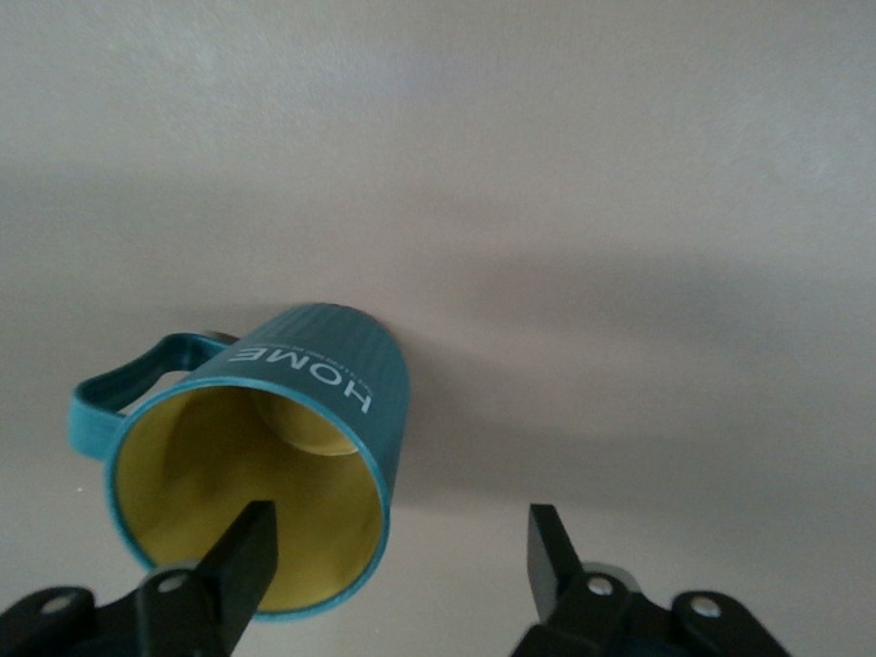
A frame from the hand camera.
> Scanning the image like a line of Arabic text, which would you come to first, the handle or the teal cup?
the teal cup
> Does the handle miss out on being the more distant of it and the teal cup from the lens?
yes
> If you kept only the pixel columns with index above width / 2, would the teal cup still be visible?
no
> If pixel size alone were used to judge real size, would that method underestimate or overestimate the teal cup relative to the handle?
underestimate
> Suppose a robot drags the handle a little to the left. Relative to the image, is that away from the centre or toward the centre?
away from the centre
